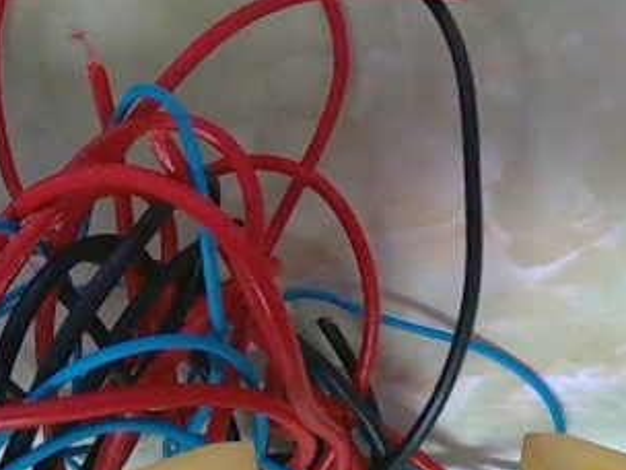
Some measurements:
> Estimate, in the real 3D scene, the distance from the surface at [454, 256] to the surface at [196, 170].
0.066 m
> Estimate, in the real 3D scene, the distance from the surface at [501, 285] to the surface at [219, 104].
0.074 m
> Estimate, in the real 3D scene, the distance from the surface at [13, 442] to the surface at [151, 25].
0.100 m
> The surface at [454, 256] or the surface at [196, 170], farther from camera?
the surface at [454, 256]
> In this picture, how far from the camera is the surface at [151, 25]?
0.184 m
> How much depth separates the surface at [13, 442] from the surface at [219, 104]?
0.059 m
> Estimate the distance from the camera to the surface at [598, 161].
0.152 m
